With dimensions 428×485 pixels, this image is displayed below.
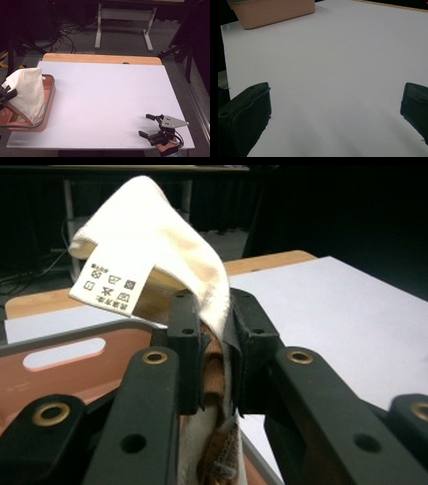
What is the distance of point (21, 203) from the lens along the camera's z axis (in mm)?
1424

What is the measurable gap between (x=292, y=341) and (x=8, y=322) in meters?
0.443

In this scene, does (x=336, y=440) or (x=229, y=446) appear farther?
(x=229, y=446)

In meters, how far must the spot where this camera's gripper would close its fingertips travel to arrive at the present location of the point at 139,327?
0.235

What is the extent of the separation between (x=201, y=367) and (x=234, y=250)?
2.412 m

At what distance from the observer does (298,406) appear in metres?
0.064

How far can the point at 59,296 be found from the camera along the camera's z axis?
0.519m

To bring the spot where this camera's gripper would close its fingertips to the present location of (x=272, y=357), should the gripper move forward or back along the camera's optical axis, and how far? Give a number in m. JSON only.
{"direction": "back", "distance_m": 0.029}

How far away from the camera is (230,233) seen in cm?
277.2

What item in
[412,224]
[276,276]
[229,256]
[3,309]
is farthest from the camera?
[229,256]

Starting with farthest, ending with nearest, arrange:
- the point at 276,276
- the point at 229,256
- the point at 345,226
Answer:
the point at 229,256 → the point at 345,226 → the point at 276,276

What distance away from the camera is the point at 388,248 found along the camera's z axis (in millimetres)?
1111

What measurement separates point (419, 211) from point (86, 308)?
3.631 feet

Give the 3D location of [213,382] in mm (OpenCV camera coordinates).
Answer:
(0, 18, 91)

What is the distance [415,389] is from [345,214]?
0.982m

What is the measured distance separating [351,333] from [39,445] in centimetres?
55.5

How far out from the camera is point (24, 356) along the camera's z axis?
271 mm

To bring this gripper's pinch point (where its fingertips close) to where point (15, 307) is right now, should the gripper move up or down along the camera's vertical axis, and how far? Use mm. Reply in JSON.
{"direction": "up", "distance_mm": 38}

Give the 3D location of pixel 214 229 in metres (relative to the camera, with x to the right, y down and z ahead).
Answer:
(0.002, -0.861, 2.613)

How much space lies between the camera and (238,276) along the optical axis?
0.659 m

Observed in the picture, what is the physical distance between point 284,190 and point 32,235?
1.364 m

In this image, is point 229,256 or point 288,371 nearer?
point 288,371

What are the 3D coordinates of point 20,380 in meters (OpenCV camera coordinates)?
(-0.199, 0.057, 0.281)

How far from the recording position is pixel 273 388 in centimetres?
8.1

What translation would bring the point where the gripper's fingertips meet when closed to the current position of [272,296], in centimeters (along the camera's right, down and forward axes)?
(11.6, -6.5, 49.0)

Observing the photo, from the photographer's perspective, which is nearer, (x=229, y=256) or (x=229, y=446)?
(x=229, y=446)

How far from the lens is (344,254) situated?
1252mm
